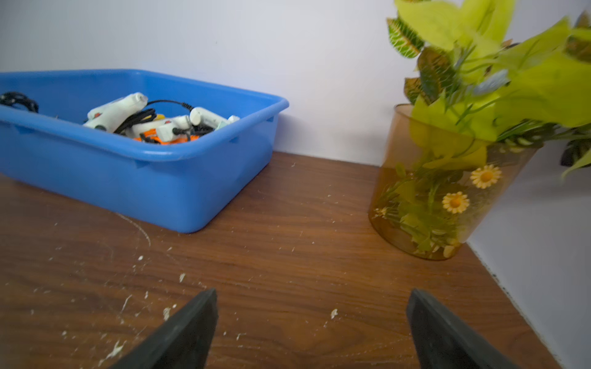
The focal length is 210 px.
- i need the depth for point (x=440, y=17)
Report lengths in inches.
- Approximately 6.6 inches.
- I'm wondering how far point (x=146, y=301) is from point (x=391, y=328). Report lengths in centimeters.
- Approximately 24.8 centimeters.
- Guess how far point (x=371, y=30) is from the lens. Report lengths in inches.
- Approximately 16.3 inches.
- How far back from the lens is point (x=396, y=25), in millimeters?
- Approximately 227 millimeters.
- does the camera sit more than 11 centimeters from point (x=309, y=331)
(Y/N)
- Y.
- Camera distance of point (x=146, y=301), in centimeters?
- Approximately 20.7 centimeters.
